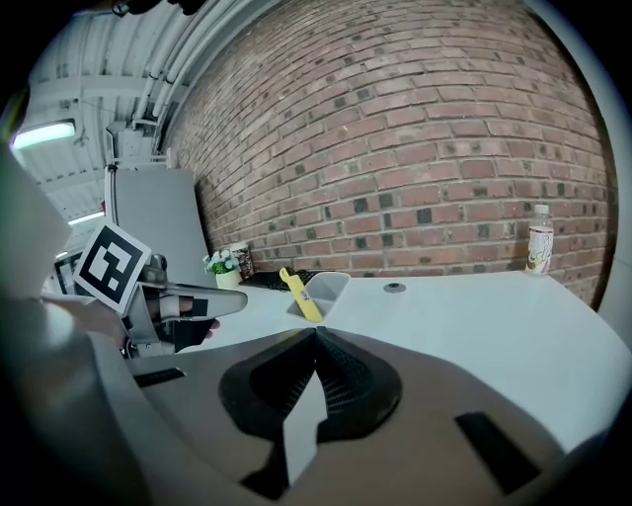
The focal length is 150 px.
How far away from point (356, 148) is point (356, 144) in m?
0.012

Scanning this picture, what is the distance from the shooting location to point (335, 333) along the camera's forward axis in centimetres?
9.5

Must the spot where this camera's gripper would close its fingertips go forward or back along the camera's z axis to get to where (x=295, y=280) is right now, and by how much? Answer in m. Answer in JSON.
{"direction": "forward", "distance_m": 0.184}

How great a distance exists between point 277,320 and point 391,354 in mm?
318

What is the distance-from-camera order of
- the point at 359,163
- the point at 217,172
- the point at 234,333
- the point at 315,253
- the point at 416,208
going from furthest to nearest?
the point at 217,172 > the point at 315,253 > the point at 359,163 > the point at 416,208 > the point at 234,333

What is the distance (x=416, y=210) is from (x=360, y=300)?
28.8 cm

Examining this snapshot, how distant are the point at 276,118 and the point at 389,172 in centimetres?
47.9

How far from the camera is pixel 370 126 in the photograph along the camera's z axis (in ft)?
1.117

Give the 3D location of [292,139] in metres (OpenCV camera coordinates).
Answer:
(-0.088, -0.413, 0.457)

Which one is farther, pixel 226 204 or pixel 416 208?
pixel 226 204

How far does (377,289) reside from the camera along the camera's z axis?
0.382 meters

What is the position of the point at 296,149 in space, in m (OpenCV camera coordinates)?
(-0.072, -0.370, 0.462)

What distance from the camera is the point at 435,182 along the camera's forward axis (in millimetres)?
313

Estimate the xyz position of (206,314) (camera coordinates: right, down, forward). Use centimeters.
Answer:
(-12.1, 6.6, 13.6)

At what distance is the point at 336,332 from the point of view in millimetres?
97

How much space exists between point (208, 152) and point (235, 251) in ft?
2.242

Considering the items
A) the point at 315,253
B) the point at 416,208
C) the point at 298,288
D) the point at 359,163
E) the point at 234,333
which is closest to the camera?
the point at 298,288

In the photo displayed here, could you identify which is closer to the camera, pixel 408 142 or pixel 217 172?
pixel 408 142

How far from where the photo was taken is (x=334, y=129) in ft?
1.272

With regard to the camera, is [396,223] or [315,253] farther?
[315,253]

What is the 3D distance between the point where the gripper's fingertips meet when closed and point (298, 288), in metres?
0.177

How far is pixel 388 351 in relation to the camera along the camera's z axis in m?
0.070

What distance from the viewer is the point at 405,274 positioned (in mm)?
419

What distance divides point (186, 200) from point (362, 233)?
1.012 m

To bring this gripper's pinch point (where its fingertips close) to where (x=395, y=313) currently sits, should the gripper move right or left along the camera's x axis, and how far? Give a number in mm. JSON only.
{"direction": "right", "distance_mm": 165}

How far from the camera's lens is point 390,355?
65mm

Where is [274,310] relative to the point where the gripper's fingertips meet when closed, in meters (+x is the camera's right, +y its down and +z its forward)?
(-0.109, 0.098, 0.275)
